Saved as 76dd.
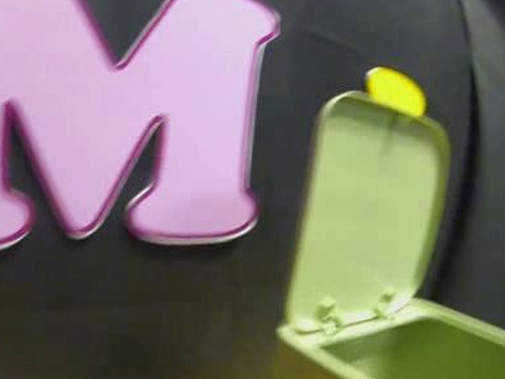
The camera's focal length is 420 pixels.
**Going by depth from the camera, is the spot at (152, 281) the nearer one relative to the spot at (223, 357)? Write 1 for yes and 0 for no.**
1

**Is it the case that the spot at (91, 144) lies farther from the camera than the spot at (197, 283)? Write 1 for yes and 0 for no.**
0

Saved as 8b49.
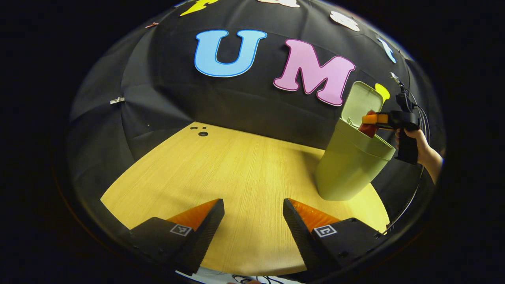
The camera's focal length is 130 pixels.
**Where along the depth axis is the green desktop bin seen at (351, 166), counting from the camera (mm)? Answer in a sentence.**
The green desktop bin seen at (351, 166) sits 269mm from the camera.

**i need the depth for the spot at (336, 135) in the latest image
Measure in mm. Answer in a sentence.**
The spot at (336, 135) in the latest image lies at roughly 377mm from the camera.

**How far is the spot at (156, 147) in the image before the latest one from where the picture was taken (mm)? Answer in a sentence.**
Along the camera's viewing axis, the spot at (156, 147) in the image before the latest one is 385mm out.

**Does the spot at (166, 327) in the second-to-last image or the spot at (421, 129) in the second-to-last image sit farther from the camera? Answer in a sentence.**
Out of the spot at (166, 327) in the second-to-last image and the spot at (421, 129) in the second-to-last image, the one further from the camera is the spot at (166, 327) in the second-to-last image.

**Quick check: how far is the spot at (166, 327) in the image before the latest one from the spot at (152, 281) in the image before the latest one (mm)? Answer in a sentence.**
The spot at (166, 327) in the image before the latest one and the spot at (152, 281) in the image before the latest one sit about 72mm from each other.

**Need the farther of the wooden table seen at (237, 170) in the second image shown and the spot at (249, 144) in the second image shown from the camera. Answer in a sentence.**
Of the wooden table seen at (237, 170) in the second image shown and the spot at (249, 144) in the second image shown, the one sitting further away is the spot at (249, 144) in the second image shown.

